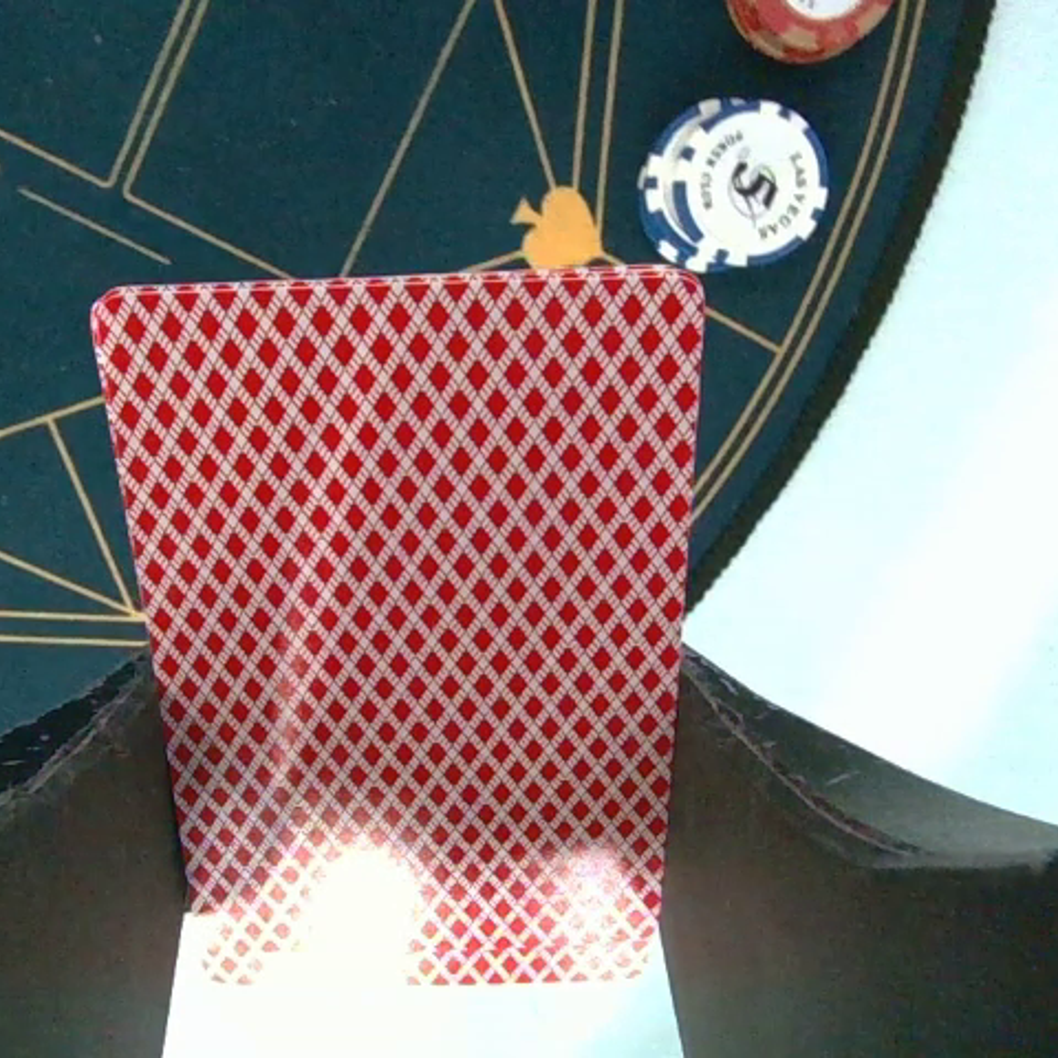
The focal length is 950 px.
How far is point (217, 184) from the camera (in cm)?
24.4
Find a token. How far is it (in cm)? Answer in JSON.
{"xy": [748, 188], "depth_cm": 24.1}
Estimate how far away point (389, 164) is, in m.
0.246
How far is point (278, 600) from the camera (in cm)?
10.9
